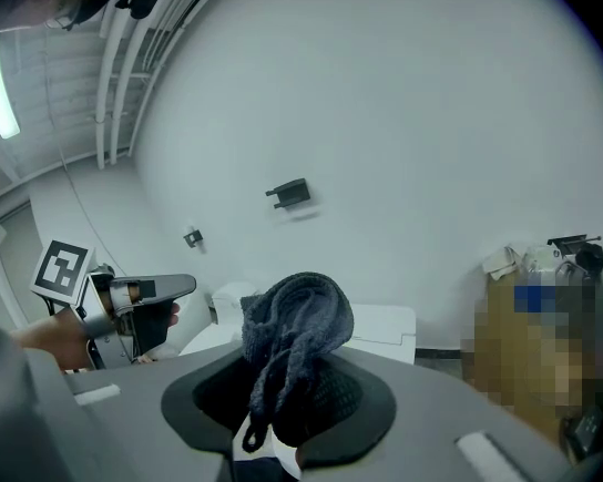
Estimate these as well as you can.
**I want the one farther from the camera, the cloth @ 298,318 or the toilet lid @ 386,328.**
the toilet lid

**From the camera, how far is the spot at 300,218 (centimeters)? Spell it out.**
eighty-four centimetres

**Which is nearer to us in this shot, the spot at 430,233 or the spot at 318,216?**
the spot at 430,233

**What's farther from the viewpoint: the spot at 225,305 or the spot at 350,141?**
the spot at 225,305

